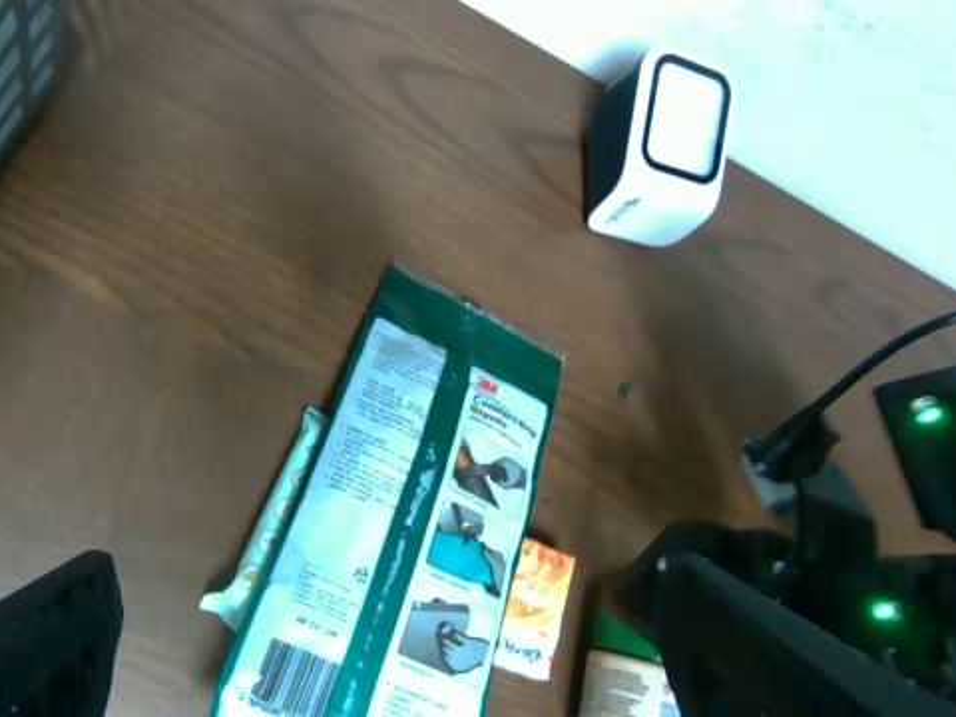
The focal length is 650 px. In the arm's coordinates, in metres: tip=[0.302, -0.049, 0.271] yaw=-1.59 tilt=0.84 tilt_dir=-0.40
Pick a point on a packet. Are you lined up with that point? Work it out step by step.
Packet: at (226, 604)
Where the gripper would land if lowered straight down: (182, 568)
Error right in the image ≈ 0.023 m
Error up in the image ≈ -0.018 m
Image right, in the arm's axes = (cos(yaw), sin(yaw)) = (cos(-1.59), sin(-1.59)) = (-0.019, -1.000)
Image up, in the arm's axes = (-sin(yaw), cos(yaw)) = (1.000, -0.019)
Move = error right · image right + error up · image up = 0.023 · (-0.019, -1.000) + (-0.018) · (1.000, -0.019) = (-0.018, -0.023) m
Target = tip + move = (0.302, -0.049) + (-0.018, -0.023) = (0.284, -0.072) m
Length of the move = √((-0.018)² + (-0.023)²) = 0.029 m
Lined up (within 0.02 m)? 0.029 ≥ 0.02, so no
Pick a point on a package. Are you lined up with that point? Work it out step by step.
Package: at (367, 636)
Where the gripper would land if lowered straight down: (182, 568)
Error right in the image ≈ 0.089 m
Error up in the image ≈ -0.031 m
Image right, in the arm's axes = (cos(yaw), sin(yaw)) = (cos(-1.59), sin(-1.59)) = (-0.019, -1.000)
Image up, in the arm's axes = (-sin(yaw), cos(yaw)) = (1.000, -0.019)
Move = error right · image right + error up · image up = 0.089 · (-0.019, -1.000) + (-0.031) · (1.000, -0.019) = (-0.033, -0.088) m
Target = tip + move = (0.302, -0.049) + (-0.033, -0.088) = (0.269, -0.137) m
Length of the move = √((-0.033)² + (-0.088)²) = 0.094 m
Lined up (within 0.02 m)? 0.094 ≥ 0.02, so no
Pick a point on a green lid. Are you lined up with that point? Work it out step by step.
Green lid: at (614, 638)
Where the gripper would land if lowered straight down: (182, 568)
Error right in the image ≈ 0.247 m
Error up in the image ≈ -0.039 m
Image right, in the arm's axes = (cos(yaw), sin(yaw)) = (cos(-1.59), sin(-1.59)) = (-0.019, -1.000)
Image up, in the arm's axes = (-sin(yaw), cos(yaw)) = (1.000, -0.019)
Move = error right · image right + error up · image up = 0.247 · (-0.019, -1.000) + (-0.039) · (1.000, -0.019) = (-0.044, -0.246) m
Target = tip + move = (0.302, -0.049) + (-0.044, -0.246) = (0.258, -0.295) m
Length of the move = √((-0.044)² + (-0.246)²) = 0.250 m
Lined up (within 0.02 m)? 0.250 ≥ 0.02, so no
